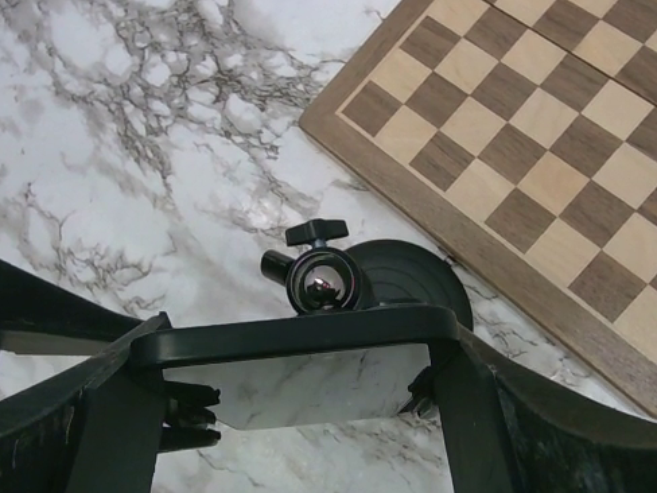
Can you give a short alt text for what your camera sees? A black mount with a round base and a small knob stands on a marble-patterned surface beside a wooden checkered board, seen past a black gripper.
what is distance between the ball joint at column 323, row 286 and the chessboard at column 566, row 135 distance from the ball joint at column 323, row 286 to the chessboard at column 566, row 135 is roughly 22 centimeters
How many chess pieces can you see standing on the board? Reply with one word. Zero
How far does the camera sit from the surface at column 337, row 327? The surface at column 337, row 327 appears at a camera distance of 11 centimeters.
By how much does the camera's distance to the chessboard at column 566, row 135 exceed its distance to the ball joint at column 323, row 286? The chessboard at column 566, row 135 is farther from the camera than the ball joint at column 323, row 286 by 14 centimeters.
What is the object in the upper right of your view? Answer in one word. Chessboard
